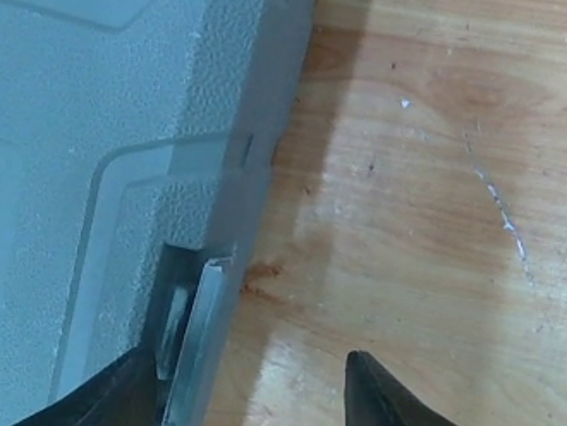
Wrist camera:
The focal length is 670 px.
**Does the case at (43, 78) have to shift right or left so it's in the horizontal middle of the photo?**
right

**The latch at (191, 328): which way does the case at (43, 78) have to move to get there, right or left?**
right

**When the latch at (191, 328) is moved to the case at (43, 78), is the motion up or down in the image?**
up

